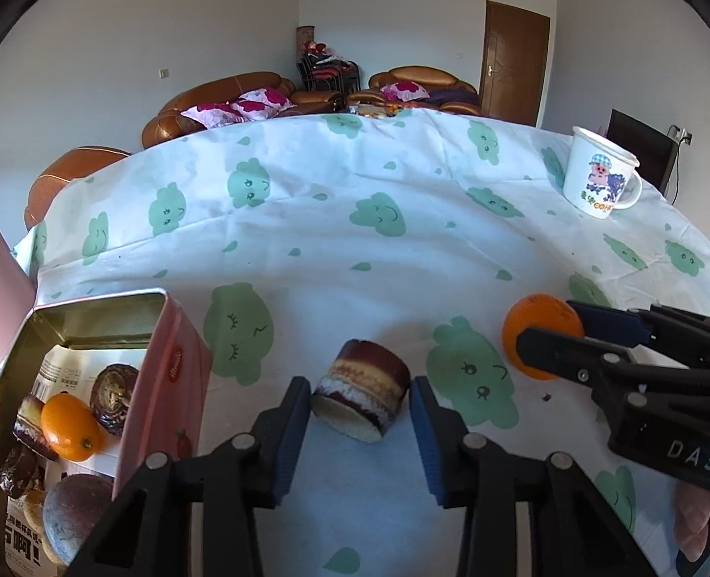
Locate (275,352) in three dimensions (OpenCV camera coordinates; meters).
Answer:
(-0.042, 0.033, 0.150)

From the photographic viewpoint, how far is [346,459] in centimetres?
11.1

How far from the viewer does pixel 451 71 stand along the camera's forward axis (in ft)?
10.182

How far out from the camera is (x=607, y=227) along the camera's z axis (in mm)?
265

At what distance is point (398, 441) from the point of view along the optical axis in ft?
0.383

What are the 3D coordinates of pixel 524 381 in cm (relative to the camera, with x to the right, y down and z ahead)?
(9.0, 4.8, 13.4)

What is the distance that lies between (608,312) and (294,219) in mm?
235

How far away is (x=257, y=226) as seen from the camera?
238mm

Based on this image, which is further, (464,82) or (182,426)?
(464,82)

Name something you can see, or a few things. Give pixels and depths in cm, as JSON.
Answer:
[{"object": "pink tin", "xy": [167, 362], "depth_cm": 10.4}]

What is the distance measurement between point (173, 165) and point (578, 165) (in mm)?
472

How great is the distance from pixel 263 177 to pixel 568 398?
0.310 m

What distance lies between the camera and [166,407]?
0.097 meters

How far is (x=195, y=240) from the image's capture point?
0.231 metres

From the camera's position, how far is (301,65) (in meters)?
3.186

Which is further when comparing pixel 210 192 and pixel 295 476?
pixel 210 192

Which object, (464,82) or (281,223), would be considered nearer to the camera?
(281,223)

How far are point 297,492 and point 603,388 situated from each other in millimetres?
125
